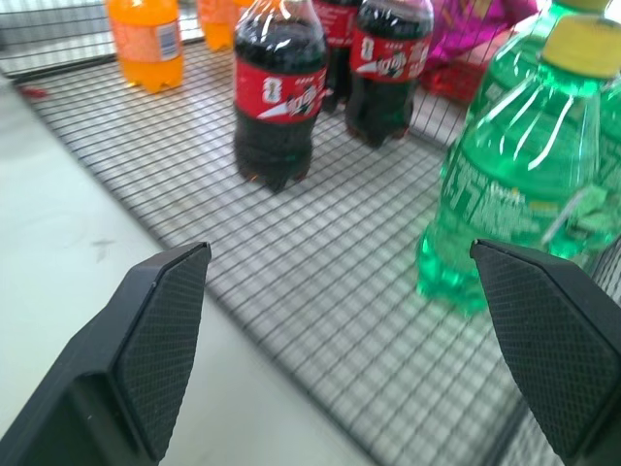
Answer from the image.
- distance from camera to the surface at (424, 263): 23.7 cm
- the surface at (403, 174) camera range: 34.7 cm
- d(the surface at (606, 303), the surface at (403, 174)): 29.0 cm
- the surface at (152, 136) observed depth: 34.9 cm
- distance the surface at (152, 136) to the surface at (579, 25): 31.9 cm
